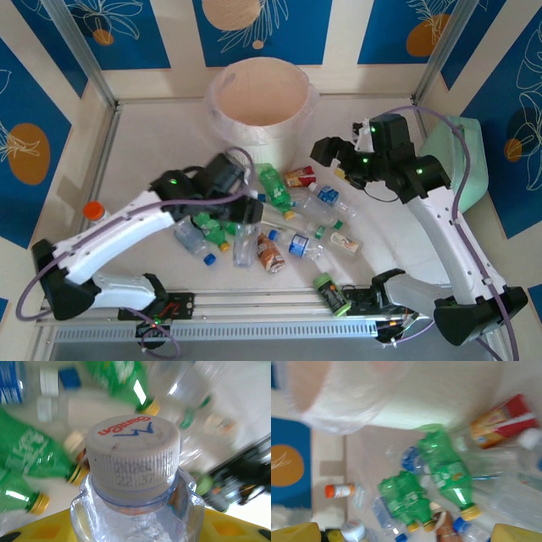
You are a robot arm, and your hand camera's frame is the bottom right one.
The TCP reaches the bag-lined bin at column 346, row 401 after a tool-frame translation of 2.3in left, 2.1in up and 4.5in forward.
